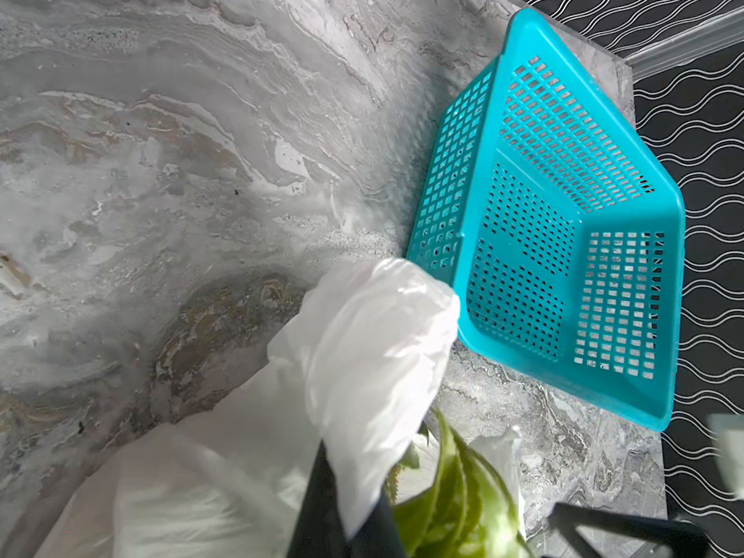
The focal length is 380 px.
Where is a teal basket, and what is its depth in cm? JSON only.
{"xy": [567, 208], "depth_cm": 50.6}
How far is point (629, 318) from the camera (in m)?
0.452
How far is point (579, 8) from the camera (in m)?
0.553
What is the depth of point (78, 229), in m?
0.222
